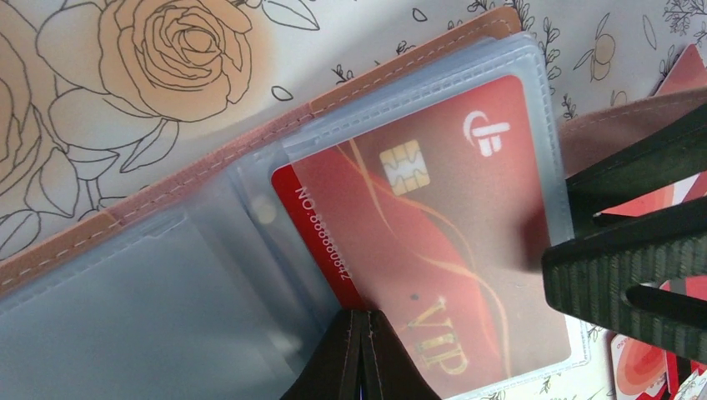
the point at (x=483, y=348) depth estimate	10.2 centimeters
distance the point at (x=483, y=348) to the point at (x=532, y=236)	3.7 centimeters
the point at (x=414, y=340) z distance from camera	9.9 centimeters
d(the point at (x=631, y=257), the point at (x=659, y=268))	0.5 centimeters
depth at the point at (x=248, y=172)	7.4 centimeters
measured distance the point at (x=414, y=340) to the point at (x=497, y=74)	7.0 centimeters
